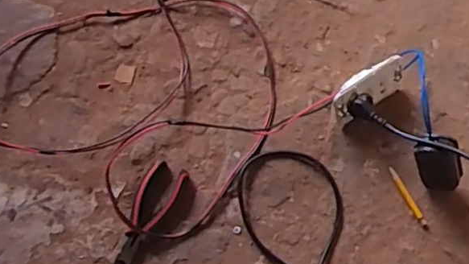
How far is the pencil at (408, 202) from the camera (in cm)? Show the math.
Opposite edges: (388, 167), (427, 230)
True size across the line of sight: about 9.9 cm
Apparent size = sqrt((427 - 388)^2 + (230 - 167)^2) = 74 px
Focal length: about 580 px
Distance from the camera = focal length * true size / apparent size = 580 * 9.9 / 74 = 77.6 cm
